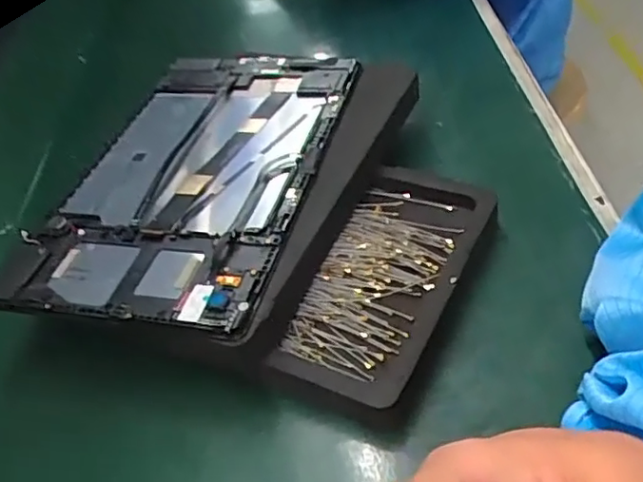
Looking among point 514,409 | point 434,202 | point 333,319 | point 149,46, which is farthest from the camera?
point 149,46

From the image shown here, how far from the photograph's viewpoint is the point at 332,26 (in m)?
0.690

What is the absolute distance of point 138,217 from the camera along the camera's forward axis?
1.145ft

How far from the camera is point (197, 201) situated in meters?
0.352

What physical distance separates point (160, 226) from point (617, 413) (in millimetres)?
244

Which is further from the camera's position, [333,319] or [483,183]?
[483,183]

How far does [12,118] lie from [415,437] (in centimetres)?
83.2

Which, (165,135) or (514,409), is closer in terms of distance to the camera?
(514,409)

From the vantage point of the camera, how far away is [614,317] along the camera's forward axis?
233 mm

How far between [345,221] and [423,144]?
104 millimetres

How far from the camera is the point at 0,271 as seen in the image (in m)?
0.337

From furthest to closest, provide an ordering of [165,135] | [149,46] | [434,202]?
[149,46], [165,135], [434,202]

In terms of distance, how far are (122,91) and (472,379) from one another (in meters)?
0.718

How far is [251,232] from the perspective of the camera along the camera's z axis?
323mm

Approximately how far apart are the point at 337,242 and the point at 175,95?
187 mm

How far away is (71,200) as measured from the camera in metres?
0.379

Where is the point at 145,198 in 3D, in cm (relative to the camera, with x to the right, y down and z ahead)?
(-10.1, -2.4, 35.9)

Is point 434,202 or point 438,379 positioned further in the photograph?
point 434,202

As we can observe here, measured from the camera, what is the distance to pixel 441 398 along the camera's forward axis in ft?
0.955

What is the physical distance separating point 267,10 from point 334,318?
48.0 centimetres

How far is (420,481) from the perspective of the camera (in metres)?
0.174

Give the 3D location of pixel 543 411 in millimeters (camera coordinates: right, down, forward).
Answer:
(104, 79, 282)

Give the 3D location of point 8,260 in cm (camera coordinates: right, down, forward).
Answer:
(-16.9, 1.1, 34.2)
